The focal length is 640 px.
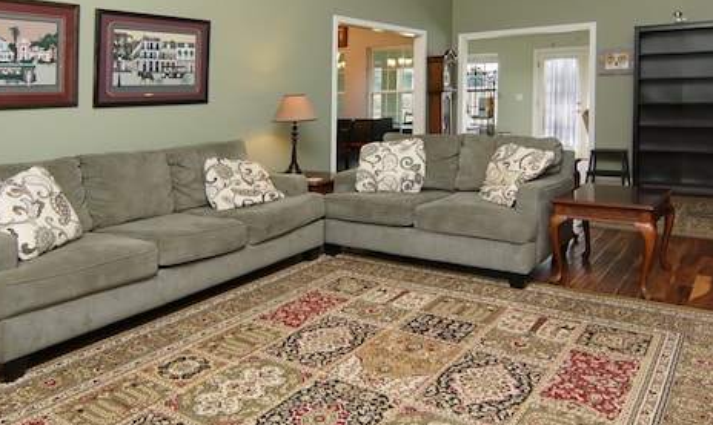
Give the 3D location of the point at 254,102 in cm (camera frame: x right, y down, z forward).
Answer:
(-86, -93, 542)

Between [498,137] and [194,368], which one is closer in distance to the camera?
[194,368]

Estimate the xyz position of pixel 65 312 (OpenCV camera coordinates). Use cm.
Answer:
(-129, 44, 291)

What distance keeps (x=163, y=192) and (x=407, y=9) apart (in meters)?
4.63

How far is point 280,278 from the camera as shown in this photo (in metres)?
4.19

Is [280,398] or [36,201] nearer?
[280,398]

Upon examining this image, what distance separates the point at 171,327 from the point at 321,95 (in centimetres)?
348

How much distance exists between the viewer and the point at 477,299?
3.73 meters

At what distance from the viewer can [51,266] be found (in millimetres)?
2855

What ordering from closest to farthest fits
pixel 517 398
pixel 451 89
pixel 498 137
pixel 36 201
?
pixel 517 398, pixel 36 201, pixel 498 137, pixel 451 89

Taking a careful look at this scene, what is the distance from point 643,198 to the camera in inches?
154

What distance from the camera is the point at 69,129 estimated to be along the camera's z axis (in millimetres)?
4041

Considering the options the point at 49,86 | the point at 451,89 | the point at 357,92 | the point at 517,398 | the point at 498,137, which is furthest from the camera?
the point at 357,92

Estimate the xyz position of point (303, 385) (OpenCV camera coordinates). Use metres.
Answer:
(-0.21, 0.70, 2.62)

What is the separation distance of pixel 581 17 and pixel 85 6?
239 inches

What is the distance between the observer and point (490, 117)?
32.6ft

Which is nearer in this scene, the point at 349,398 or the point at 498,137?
the point at 349,398

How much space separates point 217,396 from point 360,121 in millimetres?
6123

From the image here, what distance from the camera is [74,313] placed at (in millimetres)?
2949

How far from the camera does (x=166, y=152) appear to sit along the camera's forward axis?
169 inches

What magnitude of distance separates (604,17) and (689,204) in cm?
256

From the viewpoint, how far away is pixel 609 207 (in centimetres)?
369

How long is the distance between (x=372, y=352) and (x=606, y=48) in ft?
20.7
